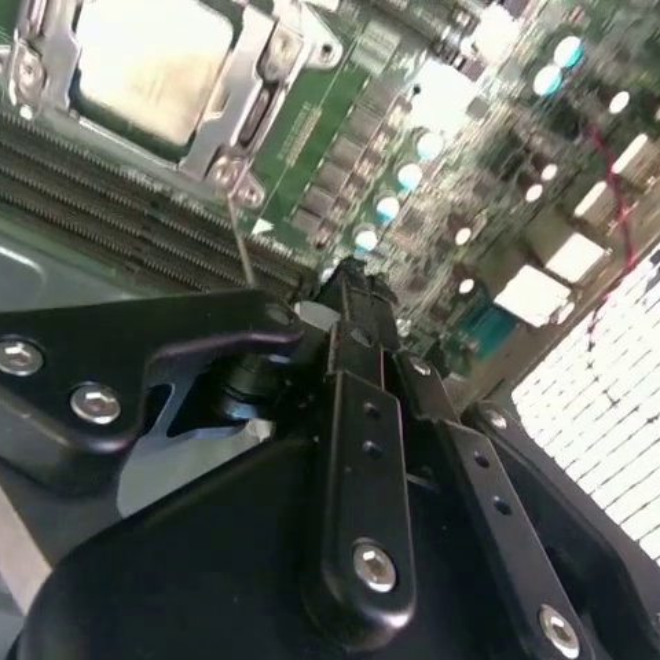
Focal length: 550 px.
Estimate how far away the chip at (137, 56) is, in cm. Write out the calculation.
Physical size: about 4.3 cm
Edges: (77, 29), (210, 90)
Size in the image = sqrt((210 - 77)^2 + (90 - 29)^2) = 146 px
Distance = focal length * physical size / size in the image = 550 * 4.3 / 146 = 16.2 cm
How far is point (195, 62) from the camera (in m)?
0.171
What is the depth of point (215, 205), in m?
0.205
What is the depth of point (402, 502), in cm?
7.4
